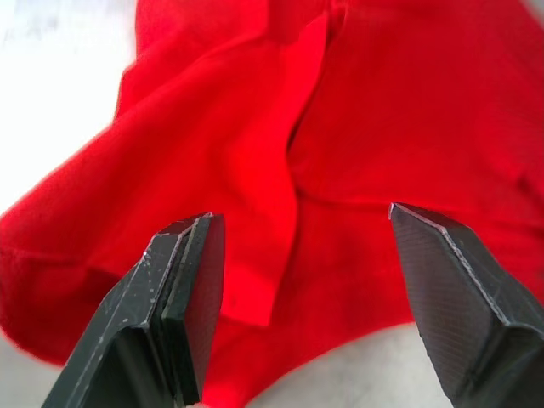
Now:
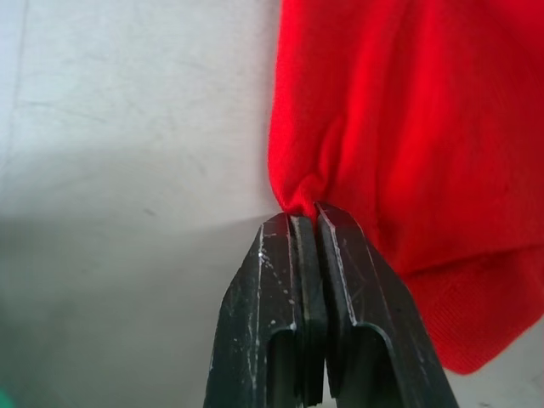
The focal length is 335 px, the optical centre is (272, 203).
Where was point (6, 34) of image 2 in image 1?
out of view
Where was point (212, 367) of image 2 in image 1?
on the gripper
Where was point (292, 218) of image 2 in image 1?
on the gripper
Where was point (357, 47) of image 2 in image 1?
[170, 173]
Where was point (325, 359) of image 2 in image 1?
on the gripper
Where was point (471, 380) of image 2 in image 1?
out of view
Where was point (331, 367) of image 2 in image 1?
on the gripper
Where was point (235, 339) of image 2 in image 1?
on the gripper
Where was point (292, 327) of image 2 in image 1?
on the gripper
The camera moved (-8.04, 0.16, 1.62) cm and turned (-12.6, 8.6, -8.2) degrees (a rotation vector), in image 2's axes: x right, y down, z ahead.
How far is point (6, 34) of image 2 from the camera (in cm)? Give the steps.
In image 1: out of view, so can't triangulate
Depth ≈ 9.1 cm
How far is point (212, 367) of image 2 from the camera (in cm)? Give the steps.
In image 1: it moves with the camera, so can't triangulate
Depth ≈ 5.4 cm
